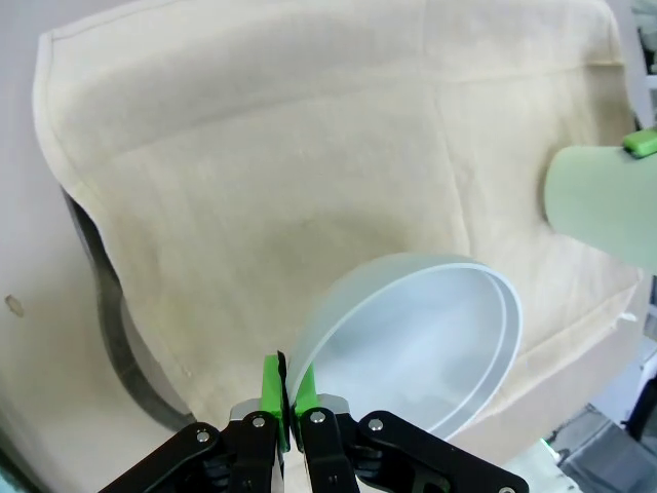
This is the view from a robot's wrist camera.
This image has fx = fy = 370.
| estimated depth of point (585, 139) | 24 cm. |
| estimated depth of the beige mat at (268, 154) | 19 cm. |
| estimated depth of point (453, 402) | 17 cm. |
| estimated depth of the white bowl at (421, 350) | 17 cm. |
